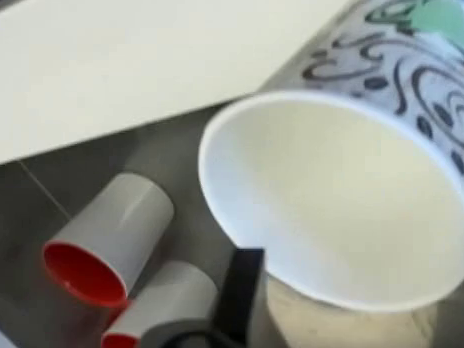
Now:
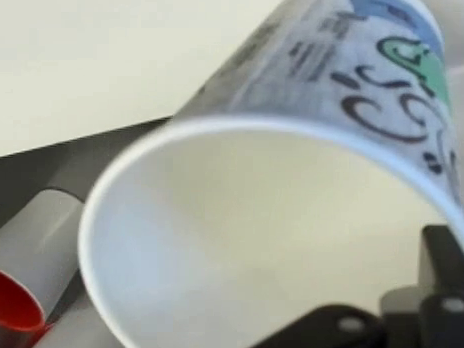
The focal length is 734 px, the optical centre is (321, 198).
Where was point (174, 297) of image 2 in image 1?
[286, 249]
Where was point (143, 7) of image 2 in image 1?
out of view
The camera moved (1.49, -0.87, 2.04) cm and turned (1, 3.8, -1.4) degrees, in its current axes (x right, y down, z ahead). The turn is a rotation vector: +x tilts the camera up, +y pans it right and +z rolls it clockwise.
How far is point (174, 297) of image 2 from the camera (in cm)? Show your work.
Same point in image 1: (286, 249)
Lens distortion: small
Corrected for the turn = (286, 249) rotated by (-1, -3.8, 1.4) degrees = (235, 261)
Parallax in x = 235 - 174 = 61 px
Pixels from centre = 235 - 321 = -86 px
Depth = (focal length · move right - pixels from centre · move ahead) / parallax = (734 · 1.49 - (-86) · 2.04) / 61 = (1093.66 - (-175.44)) / 61 = 1269.1 / 61 = 20.8 cm
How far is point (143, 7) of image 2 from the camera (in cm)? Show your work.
Same point in image 1: out of view, so can't triangulate
Depth by eye ≈ 29.3 cm
